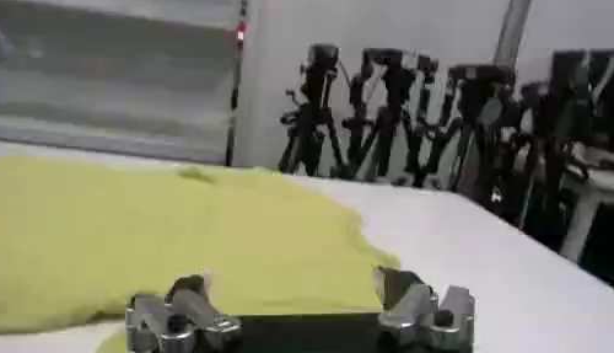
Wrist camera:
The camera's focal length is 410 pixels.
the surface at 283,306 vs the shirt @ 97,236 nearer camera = The surface at 283,306.
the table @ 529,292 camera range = 17 in.
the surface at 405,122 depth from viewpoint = 55 in.
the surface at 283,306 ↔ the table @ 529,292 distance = 11 in.
